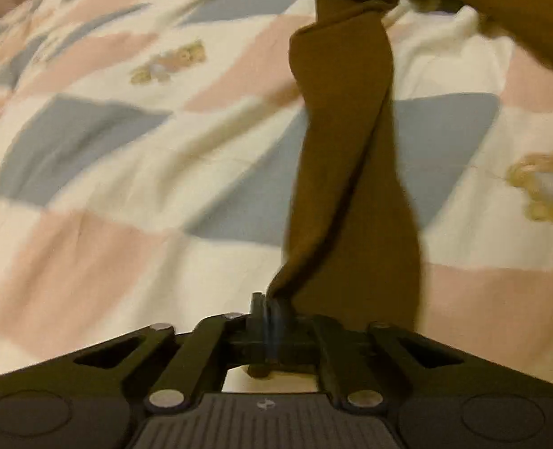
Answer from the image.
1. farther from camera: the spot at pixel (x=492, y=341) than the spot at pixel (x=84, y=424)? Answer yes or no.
Yes.
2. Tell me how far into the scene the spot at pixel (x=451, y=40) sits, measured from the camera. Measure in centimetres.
About 23 centimetres.
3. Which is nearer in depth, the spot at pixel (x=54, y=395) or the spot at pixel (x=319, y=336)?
The spot at pixel (x=54, y=395).
